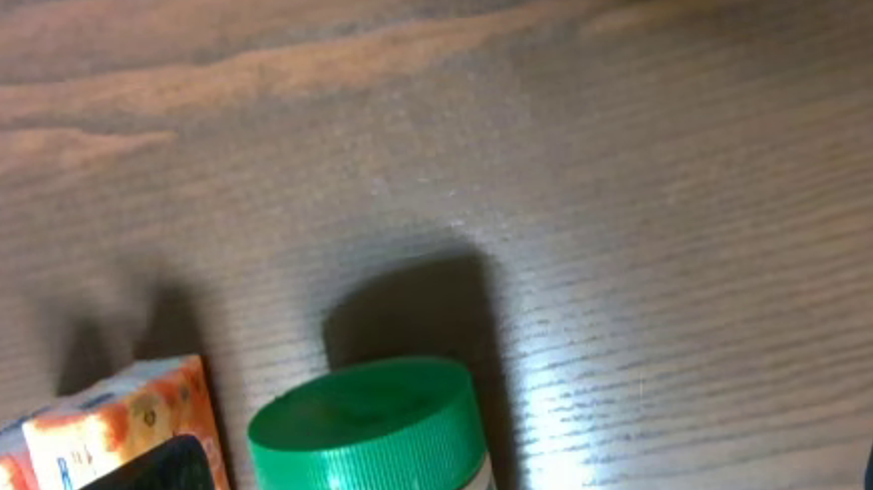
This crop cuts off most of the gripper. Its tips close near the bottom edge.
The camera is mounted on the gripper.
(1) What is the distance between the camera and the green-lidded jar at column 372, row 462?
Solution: 0.158 m
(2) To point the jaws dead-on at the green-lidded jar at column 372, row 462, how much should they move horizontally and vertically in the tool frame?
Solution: Left: 0.038 m and down: 0.042 m
